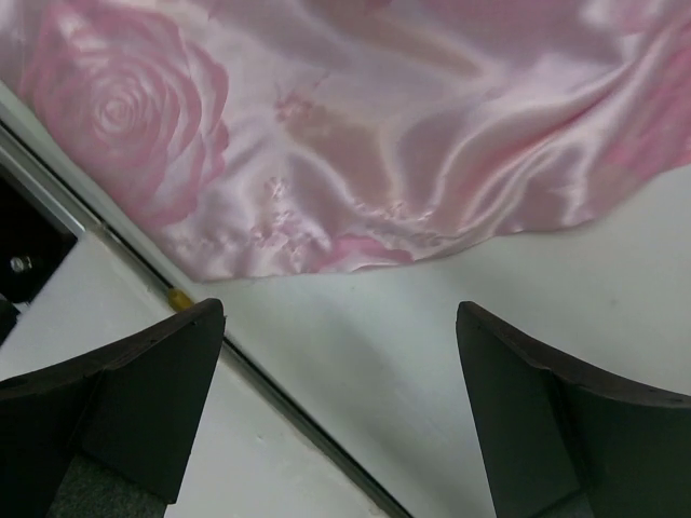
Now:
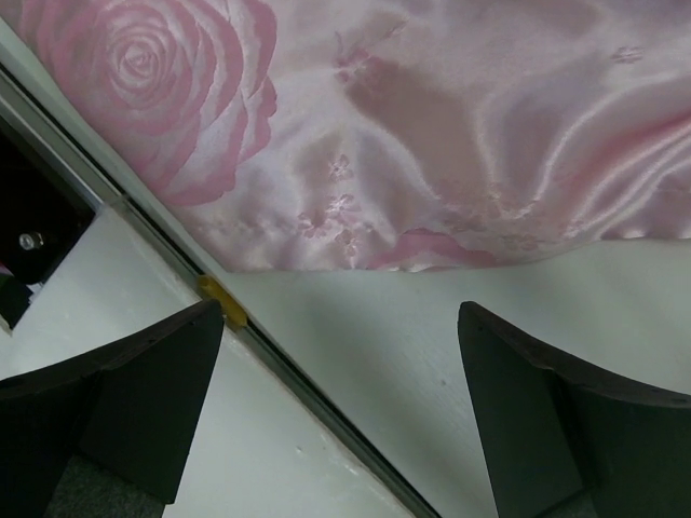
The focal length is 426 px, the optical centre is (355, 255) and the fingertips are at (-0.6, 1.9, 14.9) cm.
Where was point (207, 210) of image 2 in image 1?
[175, 229]
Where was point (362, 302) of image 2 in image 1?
[308, 301]
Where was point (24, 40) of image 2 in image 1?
[22, 99]
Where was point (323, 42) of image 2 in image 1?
[265, 91]
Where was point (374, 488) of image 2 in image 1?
[327, 469]
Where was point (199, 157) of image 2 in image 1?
[167, 185]
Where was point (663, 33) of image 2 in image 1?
[519, 76]
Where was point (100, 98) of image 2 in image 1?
[85, 142]
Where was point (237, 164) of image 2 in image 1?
[198, 189]
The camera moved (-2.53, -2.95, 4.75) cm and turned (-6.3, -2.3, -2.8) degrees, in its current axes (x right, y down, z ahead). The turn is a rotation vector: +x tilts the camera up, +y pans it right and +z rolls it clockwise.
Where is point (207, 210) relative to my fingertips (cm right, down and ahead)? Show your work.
Same point in image 1: (175, 229)
Lens distortion: small
Corrected for the turn = (175, 229) rotated by (6.3, 2.3, 2.8) degrees = (195, 174)
Shift in y = 174 − 210 = -36 px
Pixels from centre = 174 − 255 = -81 px
Depth = (focal length × move down − pixels from centre × move ahead) ÷ shift = (426 × (-2.95) − (-81) × 4.75) ÷ (-36) = (-1256.7 − (-384.75)) ÷ (-36) = -871.95 ÷ (-36) = 24.2 cm
Right of the camera = (x − centre x) × depth ÷ focal length = (207 − 355) × 24.2 ÷ 426 = -8.4 cm
Down from the camera = (y − centre y) × depth ÷ focal length = (210 − 255) × 24.2 ÷ 426 = -2.6 cm
From the fingertips = (right, down, depth) − fingertips = (-8.4, -2.6, 24.2) − (-0.6, 1.9, 14.9) = (-7.8, -4.5, 9.3) cm
Between the fingers? no
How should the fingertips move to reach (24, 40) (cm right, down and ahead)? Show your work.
Same point in image 1: (22, 99)
Lens distortion: small
Corrected for the turn = (22, 99) rotated by (6.3, 2.3, 2.8) degrees = (42, 33)
Shift in x = 42 − 24 = 18 px
Pixels from centre = 42 − 355 = -313 px
Depth = (focal length × move right − pixels from centre × move ahead) ÷ shift = (426 × (-2.53) − (-313) × 4.75) ÷ 18 = (-1077.78 − (-1486.75)) ÷ 18 = 408.97 ÷ 18 = 22.7 cm
Right of the camera ≈ -17.9 cm
Down from the camera ≈ -11.6 cm
From the fingertips = (right, down, depth) − fingertips = (-17.9, -11.6, 22.7) − (-0.6, 1.9, 14.9) = (-17.3, -13.5, 7.8) cm
Between the fingers? no
